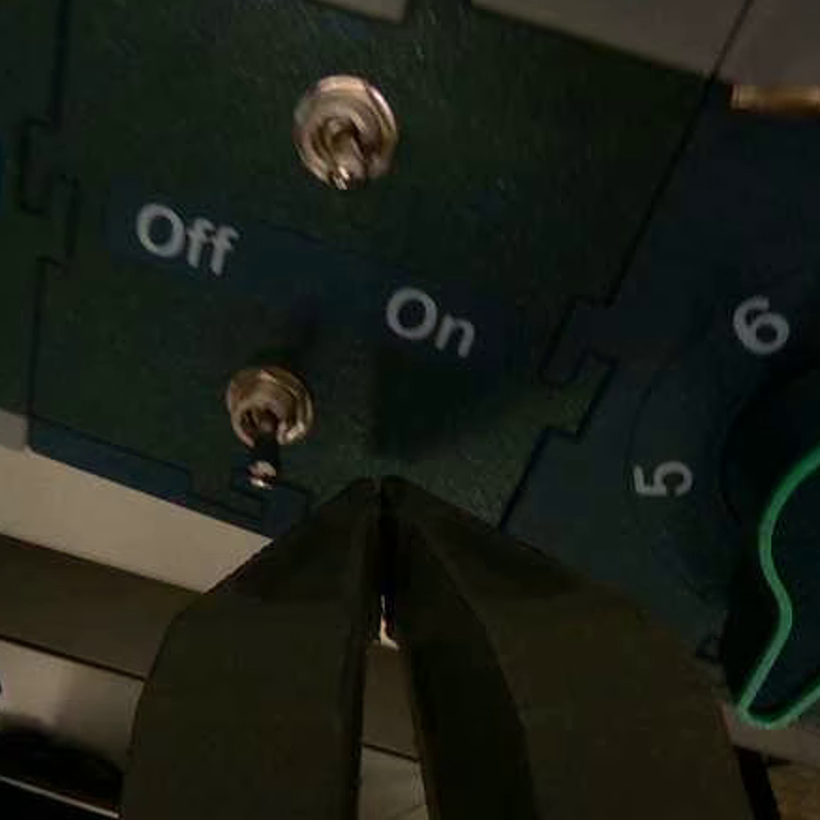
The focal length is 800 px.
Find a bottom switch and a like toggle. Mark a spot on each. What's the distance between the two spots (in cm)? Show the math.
Bottom switch: pixel (269, 408), depth ≈ 14.7 cm
Like toggle: pixel (344, 128), depth ≈ 12.4 cm
Difference across the image ≈ 4.7 cm
Depth difference = 14.7 − 12.4 = 2.3 cm
Total distance = √(difference across the image² + depth difference²) = √(4.7² + 2.3²) = 5.2 cm
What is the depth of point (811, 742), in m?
0.16
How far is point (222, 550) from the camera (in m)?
0.17
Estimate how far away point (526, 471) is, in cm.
14.4
